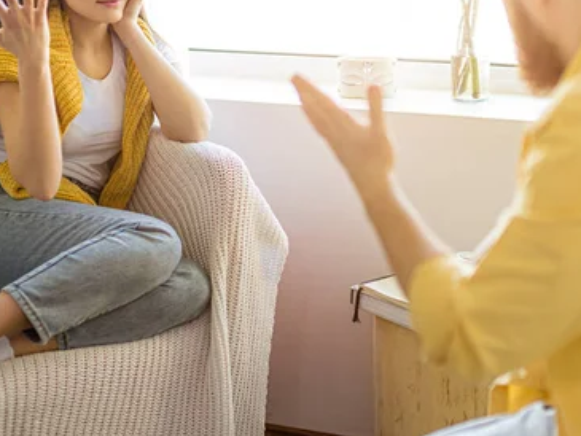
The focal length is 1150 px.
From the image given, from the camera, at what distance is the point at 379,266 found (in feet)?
7.15

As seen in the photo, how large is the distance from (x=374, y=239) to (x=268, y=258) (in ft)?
1.08

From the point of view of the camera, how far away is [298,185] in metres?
2.24

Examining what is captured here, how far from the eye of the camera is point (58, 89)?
74.6 inches

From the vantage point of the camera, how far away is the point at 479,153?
204cm

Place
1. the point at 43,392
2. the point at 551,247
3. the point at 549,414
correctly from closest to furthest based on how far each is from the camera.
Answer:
the point at 551,247, the point at 549,414, the point at 43,392

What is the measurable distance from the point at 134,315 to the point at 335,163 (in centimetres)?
60

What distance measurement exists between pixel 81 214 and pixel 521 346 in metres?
1.08

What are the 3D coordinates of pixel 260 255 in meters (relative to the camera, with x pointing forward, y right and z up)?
(1.89, -0.05, -0.06)

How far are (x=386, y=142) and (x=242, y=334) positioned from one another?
2.96ft

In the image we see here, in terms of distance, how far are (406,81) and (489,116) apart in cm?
44

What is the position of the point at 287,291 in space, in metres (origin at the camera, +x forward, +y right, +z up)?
(2.31, -0.01, -0.15)

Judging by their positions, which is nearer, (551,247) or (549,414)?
(551,247)

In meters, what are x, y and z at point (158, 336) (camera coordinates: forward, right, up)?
(1.79, -0.20, -0.18)

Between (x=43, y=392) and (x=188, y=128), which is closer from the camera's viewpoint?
(x=43, y=392)

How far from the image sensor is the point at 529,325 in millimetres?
877

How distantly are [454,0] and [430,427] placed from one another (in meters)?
0.97

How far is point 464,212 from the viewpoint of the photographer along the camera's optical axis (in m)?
2.07

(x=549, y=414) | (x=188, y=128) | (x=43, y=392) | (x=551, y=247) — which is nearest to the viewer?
(x=551, y=247)

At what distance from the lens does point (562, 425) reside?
1016 millimetres

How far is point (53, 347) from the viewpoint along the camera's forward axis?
67.6 inches

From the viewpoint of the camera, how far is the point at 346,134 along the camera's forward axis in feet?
3.33

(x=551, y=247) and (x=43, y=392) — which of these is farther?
(x=43, y=392)
